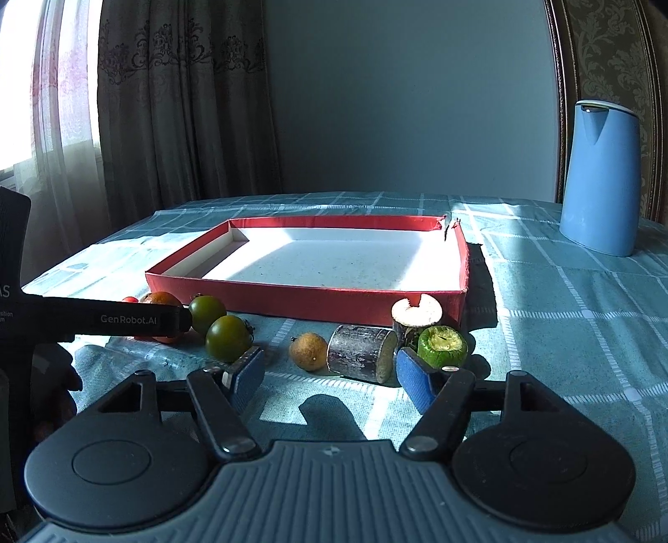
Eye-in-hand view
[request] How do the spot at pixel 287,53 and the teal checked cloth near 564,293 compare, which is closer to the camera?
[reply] teal checked cloth near 564,293
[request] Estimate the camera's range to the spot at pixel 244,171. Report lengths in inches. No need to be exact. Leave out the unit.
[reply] 52
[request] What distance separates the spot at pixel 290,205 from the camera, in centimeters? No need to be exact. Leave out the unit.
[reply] 63
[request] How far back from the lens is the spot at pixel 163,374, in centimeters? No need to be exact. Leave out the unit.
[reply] 19
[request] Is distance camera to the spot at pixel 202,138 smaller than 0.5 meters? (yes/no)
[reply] No
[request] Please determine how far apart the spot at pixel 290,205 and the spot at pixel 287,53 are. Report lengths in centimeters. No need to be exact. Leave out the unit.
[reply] 105
